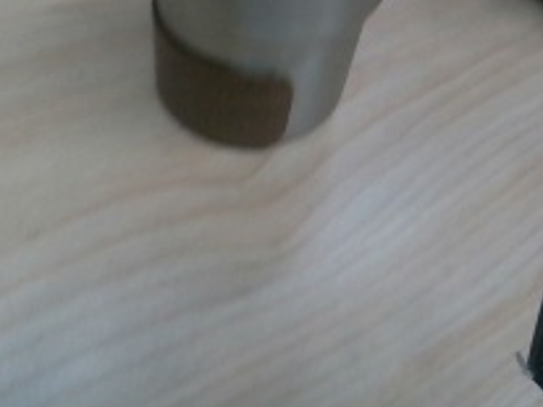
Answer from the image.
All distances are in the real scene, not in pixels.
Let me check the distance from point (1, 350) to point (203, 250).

About 6.3 centimetres apart.

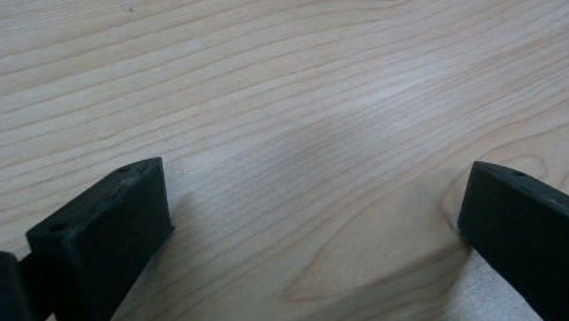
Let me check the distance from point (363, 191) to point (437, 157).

About 3.1 centimetres apart.

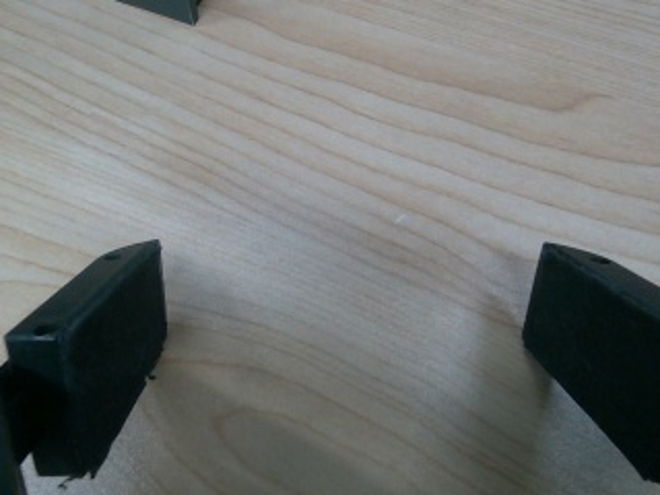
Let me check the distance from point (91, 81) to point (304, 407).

About 11.7 centimetres apart.

